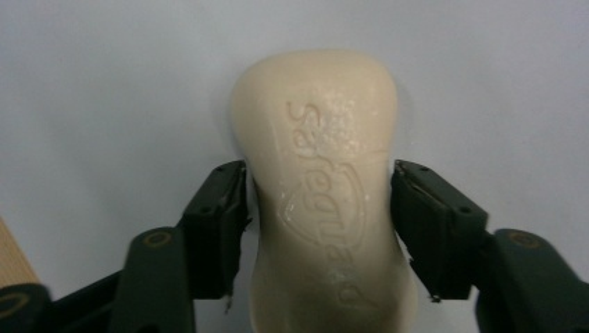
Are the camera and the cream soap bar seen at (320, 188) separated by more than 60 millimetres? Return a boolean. true
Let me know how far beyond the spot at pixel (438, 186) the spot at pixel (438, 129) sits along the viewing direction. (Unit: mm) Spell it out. thirty-eight millimetres
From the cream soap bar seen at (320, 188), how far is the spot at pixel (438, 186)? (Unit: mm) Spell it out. thirty millimetres
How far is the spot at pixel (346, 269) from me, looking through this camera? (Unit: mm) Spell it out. seventy-six millimetres
